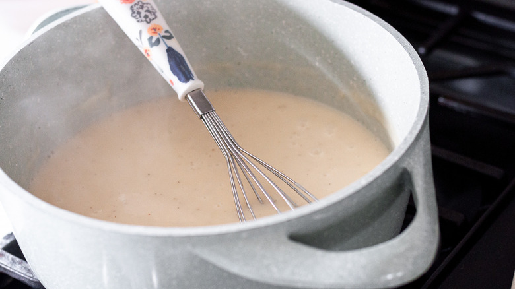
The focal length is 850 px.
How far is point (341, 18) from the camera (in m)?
0.608
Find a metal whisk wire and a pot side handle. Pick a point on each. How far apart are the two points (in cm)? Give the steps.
Metal whisk wire: pixel (243, 161), depth ~ 56.6 cm
Pot side handle: pixel (354, 261), depth ~ 41.8 cm
Gap in the image plane ~ 7.4 cm
Depth gap = 56.6 - 41.8 = 14.8 cm
Straight-line distance = sqrt(gap in the image plane**2 + depth gap**2) = sqrt(7.4**2 + 14.8**2) = 16.5 cm
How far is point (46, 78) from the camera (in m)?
0.620
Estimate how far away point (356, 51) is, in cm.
61.6
